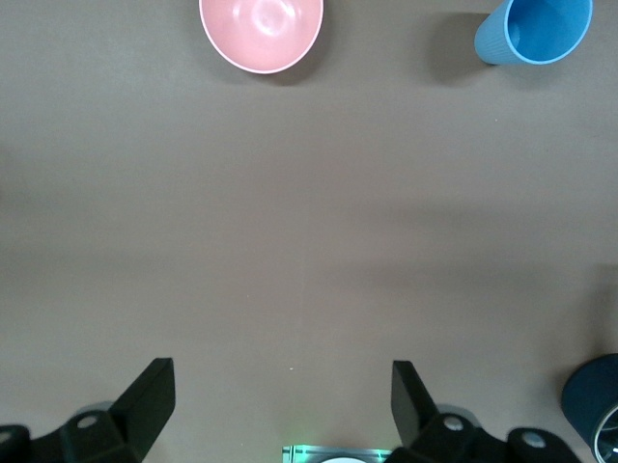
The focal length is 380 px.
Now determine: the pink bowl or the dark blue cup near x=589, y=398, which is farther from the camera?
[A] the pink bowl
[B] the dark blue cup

[B] the dark blue cup

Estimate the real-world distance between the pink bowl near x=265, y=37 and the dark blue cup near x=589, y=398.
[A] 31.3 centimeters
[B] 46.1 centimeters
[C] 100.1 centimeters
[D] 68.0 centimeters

[D] 68.0 centimeters

